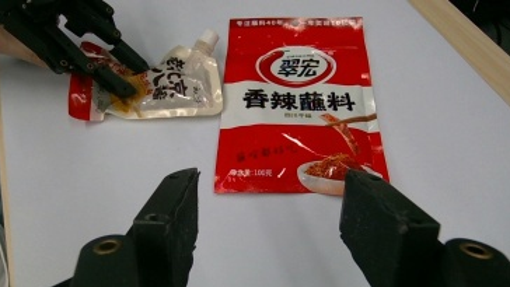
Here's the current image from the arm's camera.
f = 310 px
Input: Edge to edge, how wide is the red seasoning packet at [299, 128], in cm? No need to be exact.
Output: About 15 cm across.
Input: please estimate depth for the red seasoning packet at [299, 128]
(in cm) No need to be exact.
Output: Looks like 29 cm.
